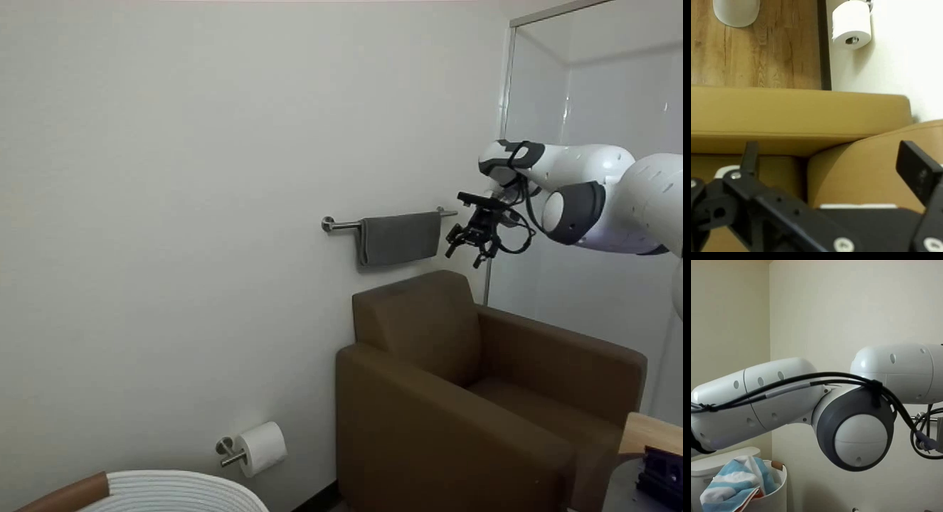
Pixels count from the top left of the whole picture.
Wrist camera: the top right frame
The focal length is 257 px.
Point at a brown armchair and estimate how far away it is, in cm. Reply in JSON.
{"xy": [731, 112], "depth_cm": 48.7}
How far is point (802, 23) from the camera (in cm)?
137.0
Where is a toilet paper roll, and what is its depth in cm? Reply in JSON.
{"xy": [849, 21], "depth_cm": 78.8}
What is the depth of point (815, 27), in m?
1.37
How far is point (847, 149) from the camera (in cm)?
53.4
